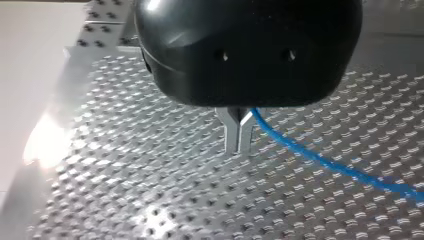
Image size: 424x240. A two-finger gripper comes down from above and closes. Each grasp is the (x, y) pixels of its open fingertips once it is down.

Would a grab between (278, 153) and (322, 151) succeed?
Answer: No

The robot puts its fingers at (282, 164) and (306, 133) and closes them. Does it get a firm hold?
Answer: Yes

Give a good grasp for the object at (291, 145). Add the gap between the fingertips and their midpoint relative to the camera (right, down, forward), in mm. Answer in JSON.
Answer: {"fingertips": [[289, 160], [303, 139]], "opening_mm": 30, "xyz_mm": [92, 23, 347]}

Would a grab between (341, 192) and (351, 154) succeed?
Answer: Yes

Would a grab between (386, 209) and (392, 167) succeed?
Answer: Yes

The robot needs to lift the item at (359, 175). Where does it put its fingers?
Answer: [[362, 193], [369, 168]]

